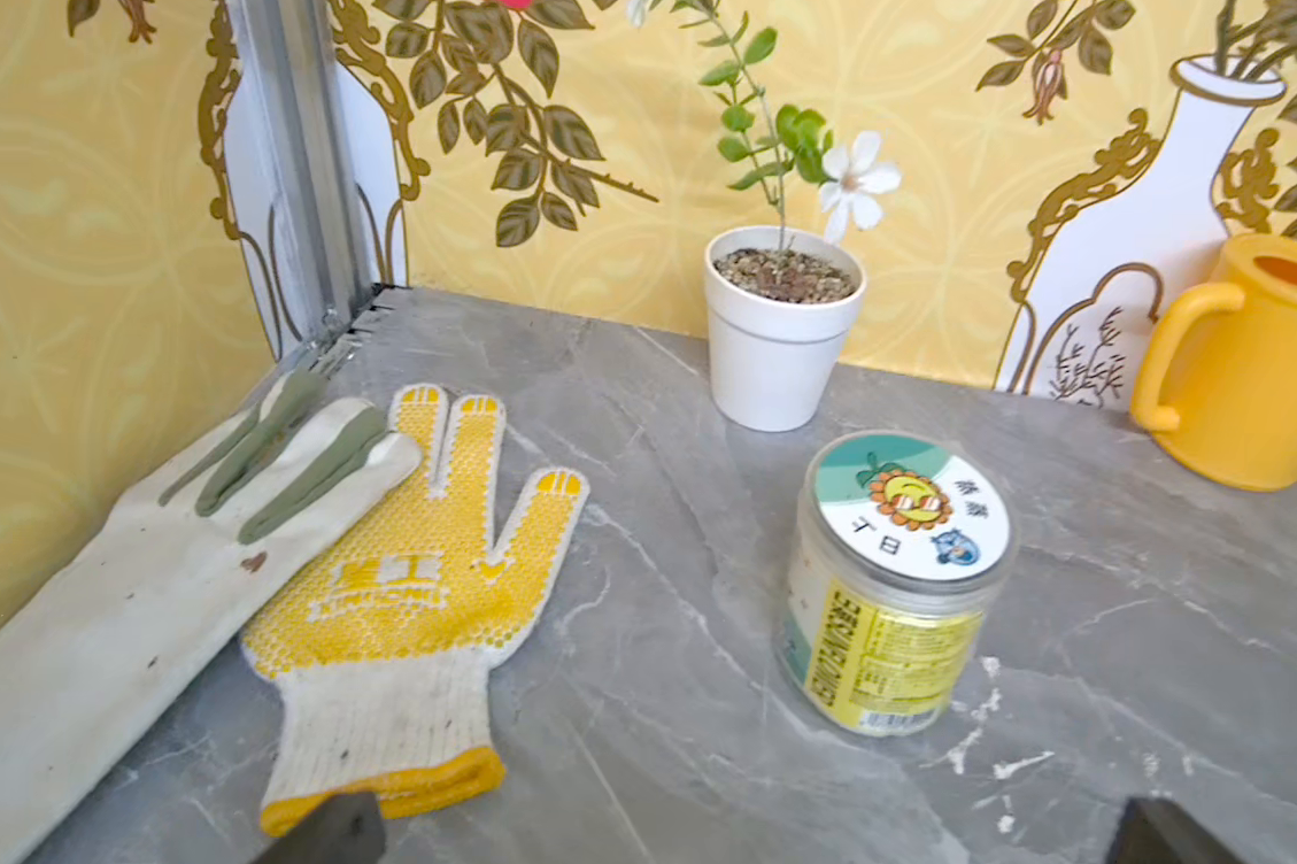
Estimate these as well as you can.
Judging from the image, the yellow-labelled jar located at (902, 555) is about 10.9 centimetres long.
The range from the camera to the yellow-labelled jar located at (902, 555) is 26.4 centimetres.
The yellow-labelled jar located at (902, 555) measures 6.9 centimetres across.
